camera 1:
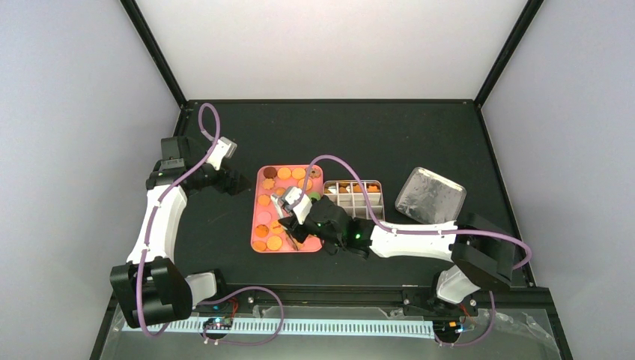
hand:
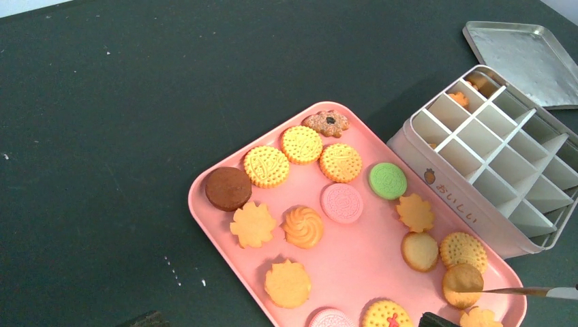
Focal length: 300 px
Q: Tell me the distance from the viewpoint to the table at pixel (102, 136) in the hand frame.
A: 30.7cm
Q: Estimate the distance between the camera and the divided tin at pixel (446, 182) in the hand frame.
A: 31.6cm
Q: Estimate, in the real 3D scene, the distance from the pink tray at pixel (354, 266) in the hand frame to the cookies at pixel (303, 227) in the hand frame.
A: 6.3cm
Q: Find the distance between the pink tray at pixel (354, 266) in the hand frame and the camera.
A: 28.8cm
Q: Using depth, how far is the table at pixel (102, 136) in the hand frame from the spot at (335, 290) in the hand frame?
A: 28.1cm
